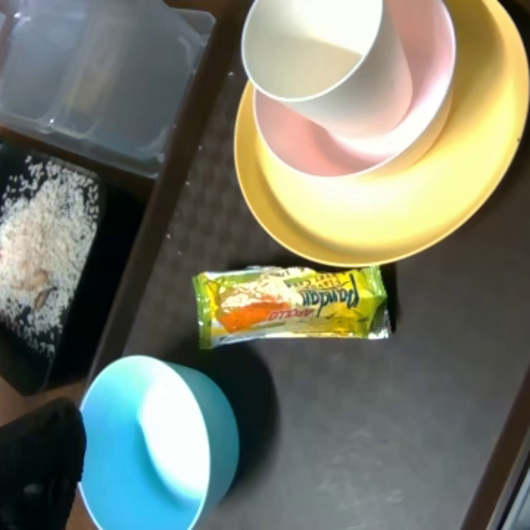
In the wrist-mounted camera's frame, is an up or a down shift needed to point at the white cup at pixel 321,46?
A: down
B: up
B

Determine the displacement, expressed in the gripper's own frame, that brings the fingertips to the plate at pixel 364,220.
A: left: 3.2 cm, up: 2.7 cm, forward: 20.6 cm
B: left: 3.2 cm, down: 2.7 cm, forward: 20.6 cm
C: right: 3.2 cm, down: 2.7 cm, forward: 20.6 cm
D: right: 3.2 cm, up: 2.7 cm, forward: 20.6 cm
C

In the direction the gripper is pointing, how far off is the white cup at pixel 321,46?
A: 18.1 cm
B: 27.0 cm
A

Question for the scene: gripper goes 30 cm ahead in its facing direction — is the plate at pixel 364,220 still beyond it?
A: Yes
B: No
B

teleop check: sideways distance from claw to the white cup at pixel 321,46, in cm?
Right: 0.5 cm.

